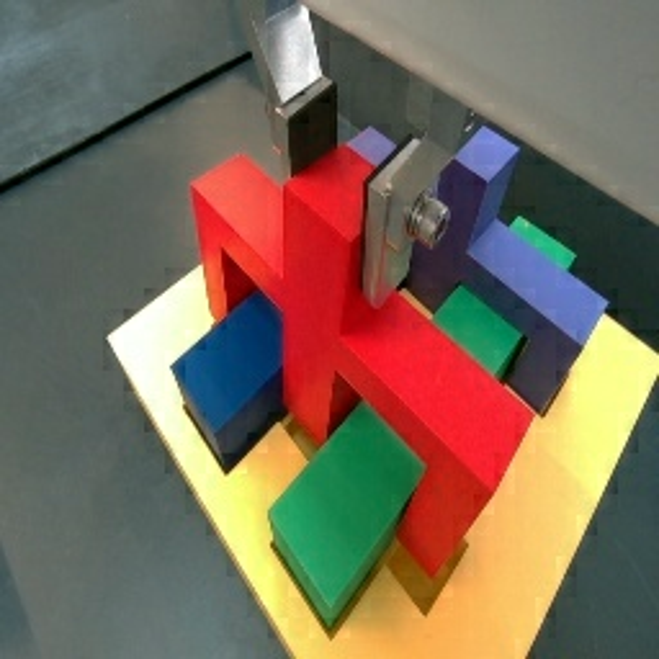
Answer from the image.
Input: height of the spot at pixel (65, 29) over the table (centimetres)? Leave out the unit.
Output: 5.7
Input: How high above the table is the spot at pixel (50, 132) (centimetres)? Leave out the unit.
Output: 1.7
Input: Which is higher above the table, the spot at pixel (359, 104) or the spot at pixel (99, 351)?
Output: spot at pixel (359, 104)
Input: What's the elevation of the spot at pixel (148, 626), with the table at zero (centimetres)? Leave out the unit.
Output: 0.0
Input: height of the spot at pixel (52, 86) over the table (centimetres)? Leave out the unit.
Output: 3.6
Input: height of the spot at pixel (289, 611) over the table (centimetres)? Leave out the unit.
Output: 5.4
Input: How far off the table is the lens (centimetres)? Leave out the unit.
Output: 24.2
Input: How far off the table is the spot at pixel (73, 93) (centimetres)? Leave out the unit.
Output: 2.9
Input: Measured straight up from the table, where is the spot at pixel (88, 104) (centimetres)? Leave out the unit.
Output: 2.1
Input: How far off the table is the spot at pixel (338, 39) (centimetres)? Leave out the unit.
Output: 5.7
